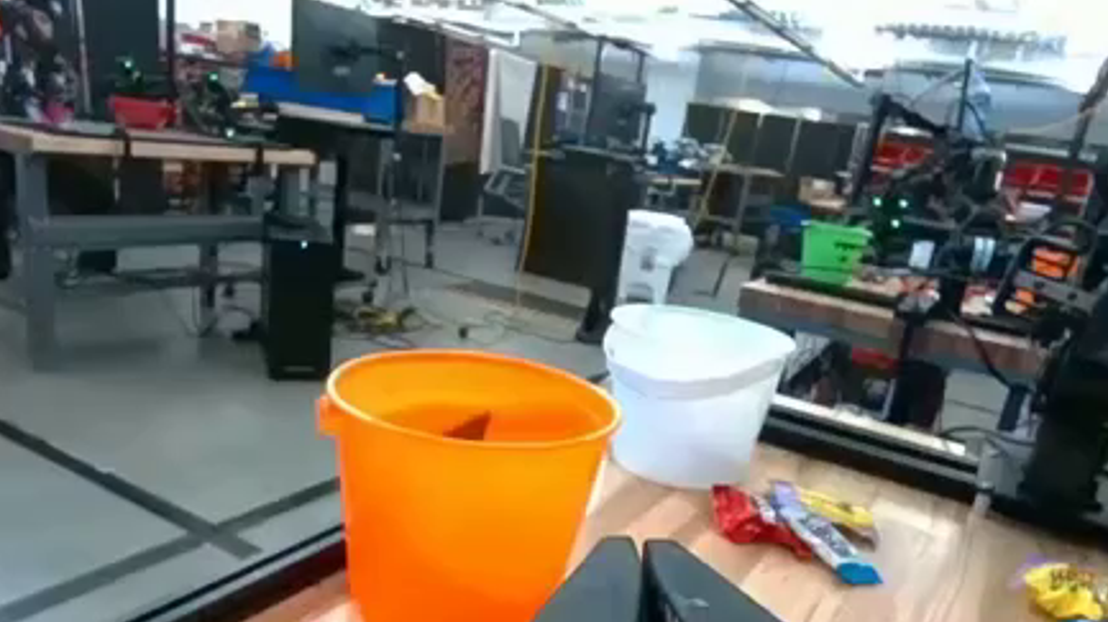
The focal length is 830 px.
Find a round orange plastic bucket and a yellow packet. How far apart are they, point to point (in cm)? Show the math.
Round orange plastic bucket: pixel (459, 546), depth ≈ 37.1 cm
Yellow packet: pixel (1073, 595), depth ≈ 52.6 cm
Difference across the image ≈ 37.5 cm
Depth difference = 52.6 − 37.1 = 15.5 cm
Total distance = √(difference across the image² + depth difference²) = √(37.5² + 15.5²) = 40.6 cm
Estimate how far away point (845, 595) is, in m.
0.518
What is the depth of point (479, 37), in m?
5.032
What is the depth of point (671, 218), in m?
5.233
